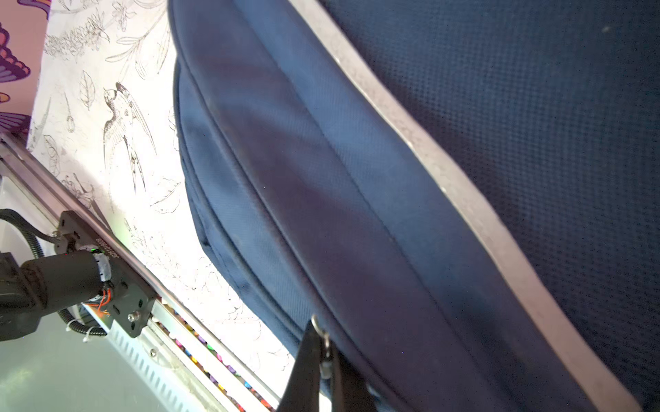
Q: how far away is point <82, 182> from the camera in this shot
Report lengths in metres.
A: I'd estimate 0.333 metres.
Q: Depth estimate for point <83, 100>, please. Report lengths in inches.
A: Roughly 12.6 inches.
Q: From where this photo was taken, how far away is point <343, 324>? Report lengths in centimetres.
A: That's 7.6 centimetres.
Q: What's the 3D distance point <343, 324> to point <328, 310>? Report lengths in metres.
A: Straight line: 0.006 metres.
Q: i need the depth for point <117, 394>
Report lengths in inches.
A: Point <117, 394> sits about 13.1 inches away.
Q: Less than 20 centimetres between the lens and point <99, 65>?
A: No
